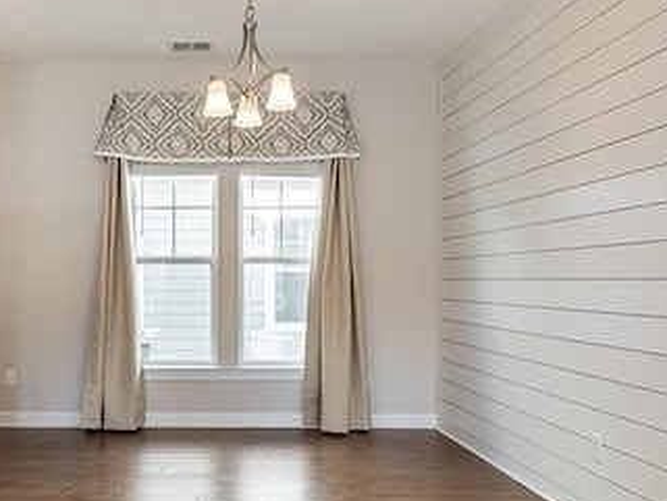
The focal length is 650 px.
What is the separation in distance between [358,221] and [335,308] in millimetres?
687

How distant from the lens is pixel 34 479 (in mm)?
3264

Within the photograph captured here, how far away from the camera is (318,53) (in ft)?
15.4

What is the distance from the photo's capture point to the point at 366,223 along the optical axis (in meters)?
4.97

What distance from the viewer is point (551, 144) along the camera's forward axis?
3.48 metres

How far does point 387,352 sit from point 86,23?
121 inches

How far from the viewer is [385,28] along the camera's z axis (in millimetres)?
4301

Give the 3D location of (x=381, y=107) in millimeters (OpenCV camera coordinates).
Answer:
(313, -1046, 5014)

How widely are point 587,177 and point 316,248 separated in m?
2.06

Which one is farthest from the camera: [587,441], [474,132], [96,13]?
[474,132]

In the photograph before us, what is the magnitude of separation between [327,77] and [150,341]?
7.71 ft

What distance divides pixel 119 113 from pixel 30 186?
2.80 feet

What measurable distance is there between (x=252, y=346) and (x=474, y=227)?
1.76m

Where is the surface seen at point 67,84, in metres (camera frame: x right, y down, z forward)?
(-1.96, -1.23, 4.59)

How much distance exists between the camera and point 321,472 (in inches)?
145

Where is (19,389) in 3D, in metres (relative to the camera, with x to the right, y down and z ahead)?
(-2.32, 1.03, 4.42)

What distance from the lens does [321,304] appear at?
187 inches

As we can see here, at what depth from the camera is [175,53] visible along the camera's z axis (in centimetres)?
451

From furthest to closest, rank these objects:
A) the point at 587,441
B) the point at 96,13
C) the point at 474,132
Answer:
1. the point at 474,132
2. the point at 96,13
3. the point at 587,441

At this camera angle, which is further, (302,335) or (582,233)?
(302,335)

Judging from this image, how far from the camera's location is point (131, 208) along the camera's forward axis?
15.3 feet

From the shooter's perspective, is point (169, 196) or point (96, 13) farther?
point (169, 196)
